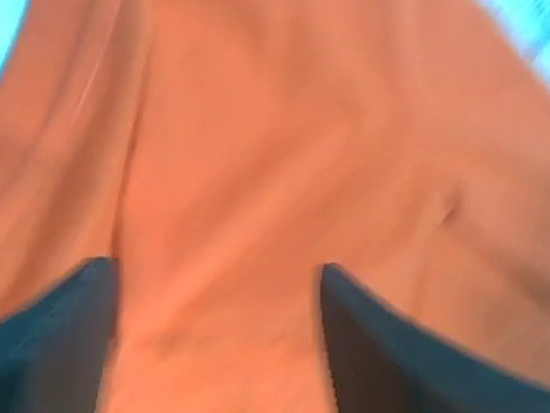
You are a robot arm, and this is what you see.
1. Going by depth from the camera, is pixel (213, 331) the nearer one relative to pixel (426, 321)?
yes
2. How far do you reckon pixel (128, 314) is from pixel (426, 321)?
about 17.7 centimeters
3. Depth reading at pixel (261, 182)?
about 26.1 centimeters
